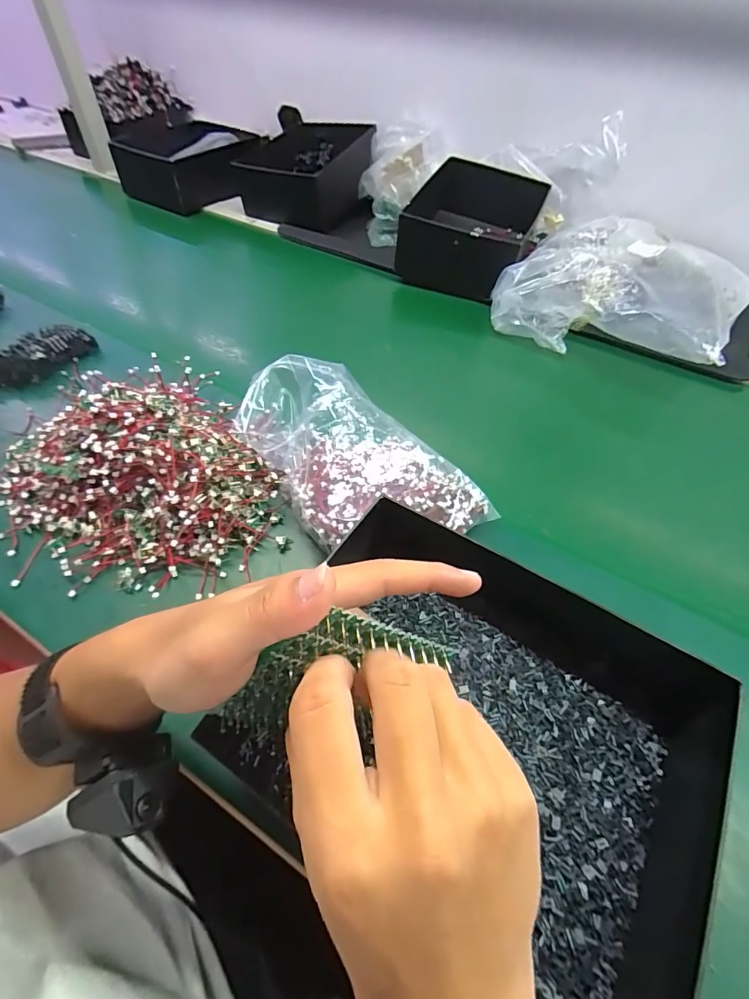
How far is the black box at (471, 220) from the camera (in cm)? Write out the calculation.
Opposite edges: (484, 164), (445, 294)
Actual span ≈ 22.3 cm
Span in the image = √((484 − 445)² + (294 − 164)²) = 136 px
Focal length ≈ 450 px
Distance from the camera = focal length × actual span / span in the image = 450 × 22.3 / 136 = 73.8 cm
